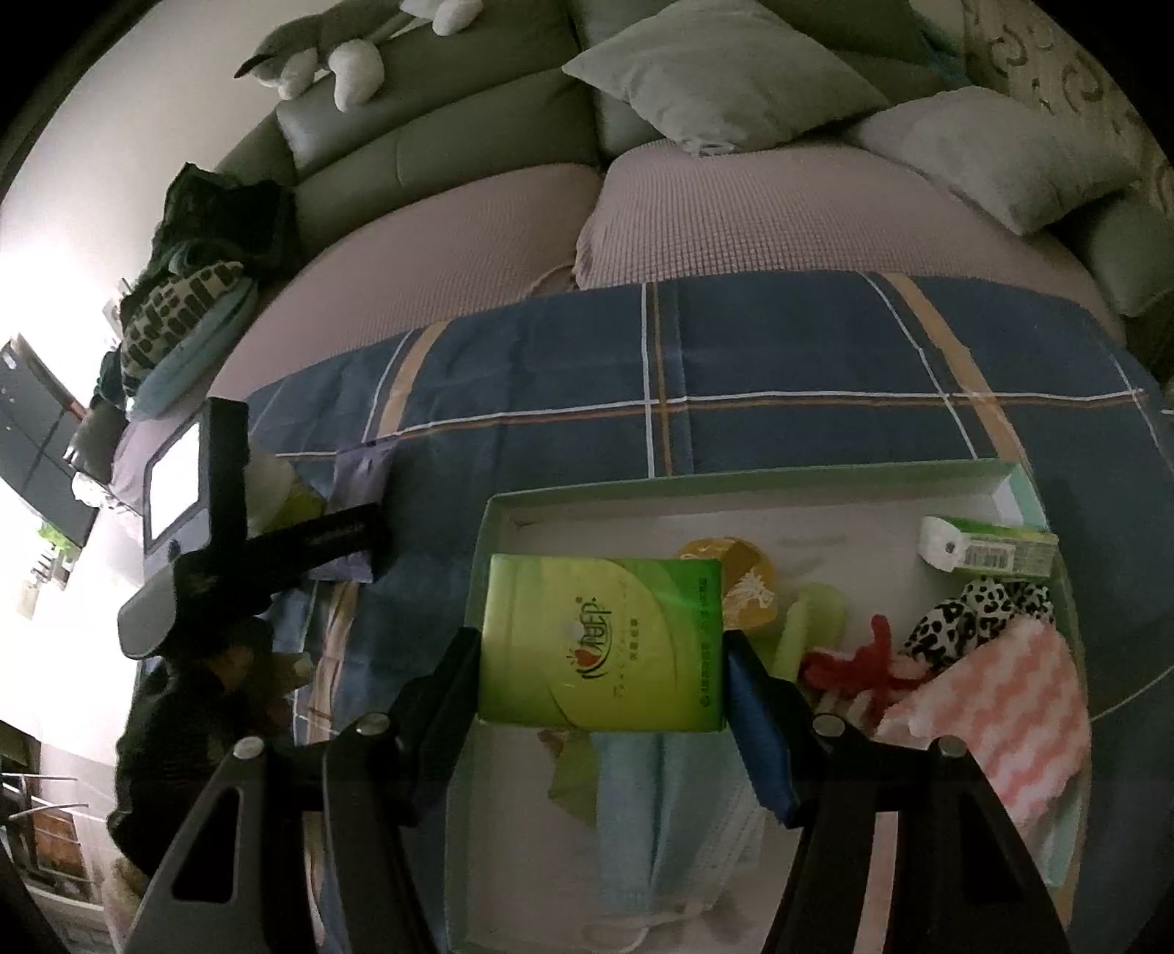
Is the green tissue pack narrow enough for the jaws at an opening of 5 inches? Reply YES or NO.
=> YES
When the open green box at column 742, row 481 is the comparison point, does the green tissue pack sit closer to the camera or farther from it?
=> closer
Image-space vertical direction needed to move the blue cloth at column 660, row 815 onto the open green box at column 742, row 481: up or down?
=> up
